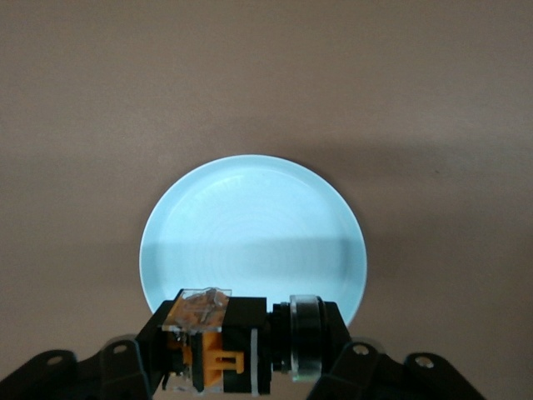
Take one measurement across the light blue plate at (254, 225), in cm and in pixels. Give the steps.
Actual span ≈ 17.6 cm
Opposite edges: (145, 229), (363, 242)
Apparent span = sqrt((363 - 145)^2 + (242 - 229)^2) = 218 px
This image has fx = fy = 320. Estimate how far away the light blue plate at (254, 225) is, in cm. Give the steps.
Depth = focal length * actual span / apparent span = 320 * 17.6 / 218 = 25.8 cm
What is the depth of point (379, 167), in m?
0.266
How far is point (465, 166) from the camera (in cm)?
26.5
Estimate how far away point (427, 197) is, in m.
0.270
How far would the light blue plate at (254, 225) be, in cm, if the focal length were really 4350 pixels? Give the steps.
Depth = focal length * actual span / apparent span = 4350 * 17.6 / 218 = 351.2 cm
